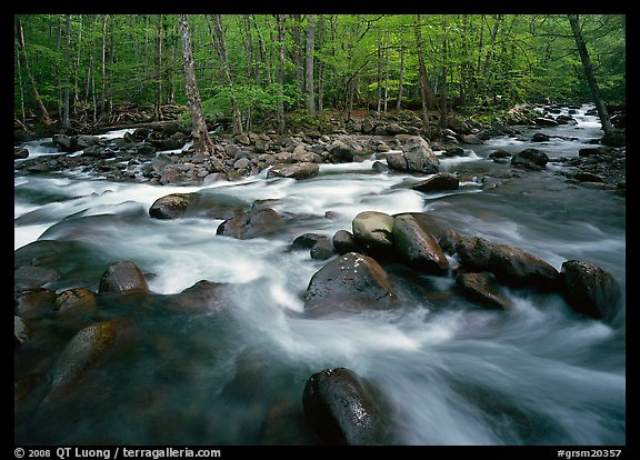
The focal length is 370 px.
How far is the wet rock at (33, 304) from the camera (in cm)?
345.1
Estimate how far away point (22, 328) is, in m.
3.02
